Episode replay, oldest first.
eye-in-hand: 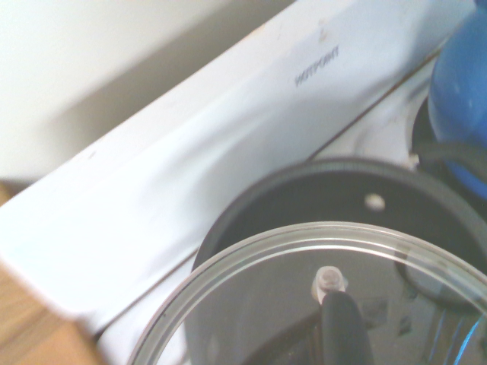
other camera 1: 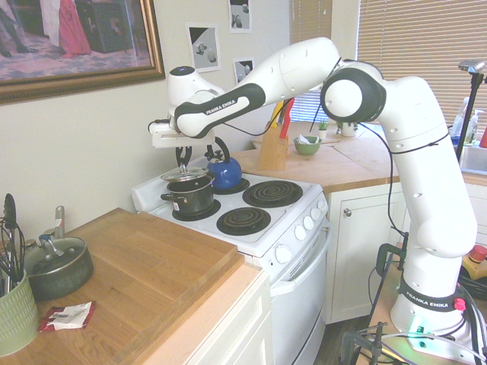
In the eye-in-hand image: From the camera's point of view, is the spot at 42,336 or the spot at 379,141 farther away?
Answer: The spot at 379,141 is further away.
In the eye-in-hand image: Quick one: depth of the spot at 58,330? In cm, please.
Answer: Around 33.5 cm.
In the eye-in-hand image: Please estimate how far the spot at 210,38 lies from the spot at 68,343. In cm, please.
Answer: Best guess: 31.2 cm.
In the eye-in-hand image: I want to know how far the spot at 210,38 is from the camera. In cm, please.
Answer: I'd say 47.7 cm.
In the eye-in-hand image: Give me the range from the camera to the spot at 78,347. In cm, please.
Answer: Close to 33.0 cm.
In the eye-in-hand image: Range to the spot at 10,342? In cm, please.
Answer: Around 33.4 cm.
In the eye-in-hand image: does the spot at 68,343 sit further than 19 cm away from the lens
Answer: Yes
